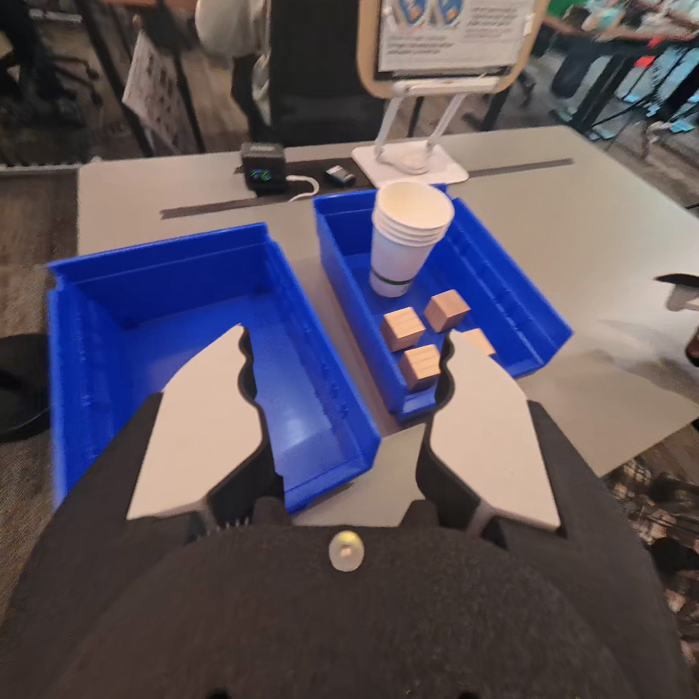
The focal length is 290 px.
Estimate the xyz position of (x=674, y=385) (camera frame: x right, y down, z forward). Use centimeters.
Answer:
(47.7, 5.3, 43.1)

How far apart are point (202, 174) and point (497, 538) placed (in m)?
0.673

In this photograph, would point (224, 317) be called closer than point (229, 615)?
No

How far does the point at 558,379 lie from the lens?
0.410 metres

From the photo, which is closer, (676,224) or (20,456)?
(676,224)

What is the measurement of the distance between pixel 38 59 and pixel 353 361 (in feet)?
8.870

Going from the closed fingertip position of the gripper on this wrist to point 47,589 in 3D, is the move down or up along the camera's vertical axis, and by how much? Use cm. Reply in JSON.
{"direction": "down", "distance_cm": 4.8}

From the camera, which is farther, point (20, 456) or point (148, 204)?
point (20, 456)

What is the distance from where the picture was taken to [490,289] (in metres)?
0.404

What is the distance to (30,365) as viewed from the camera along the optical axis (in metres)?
1.001

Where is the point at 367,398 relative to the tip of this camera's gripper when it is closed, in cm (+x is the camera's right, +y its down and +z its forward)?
(2.3, 7.0, 21.8)

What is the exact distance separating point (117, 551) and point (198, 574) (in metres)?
0.018

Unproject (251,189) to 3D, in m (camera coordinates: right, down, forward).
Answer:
(-0.179, -0.291, 0.533)

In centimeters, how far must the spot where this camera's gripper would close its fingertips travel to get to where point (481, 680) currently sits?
12.0

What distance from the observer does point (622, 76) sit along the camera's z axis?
8.040 ft

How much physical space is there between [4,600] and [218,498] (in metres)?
1.279

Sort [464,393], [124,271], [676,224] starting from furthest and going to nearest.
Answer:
[676,224]
[124,271]
[464,393]

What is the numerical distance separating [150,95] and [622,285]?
1.757 m

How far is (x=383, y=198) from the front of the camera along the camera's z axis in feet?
1.123

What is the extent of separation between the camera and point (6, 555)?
809mm

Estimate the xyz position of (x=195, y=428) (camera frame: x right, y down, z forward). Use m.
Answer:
(-0.039, 0.020, 0.075)

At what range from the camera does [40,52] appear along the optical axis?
64.22 inches

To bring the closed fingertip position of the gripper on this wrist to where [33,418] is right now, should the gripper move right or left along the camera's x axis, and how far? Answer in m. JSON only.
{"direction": "left", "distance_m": 0.985}

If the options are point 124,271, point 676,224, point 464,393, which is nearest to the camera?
point 464,393

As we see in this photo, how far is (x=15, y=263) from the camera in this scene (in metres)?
1.272

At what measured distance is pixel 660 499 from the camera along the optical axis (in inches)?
15.58

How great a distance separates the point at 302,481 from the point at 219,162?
0.599m
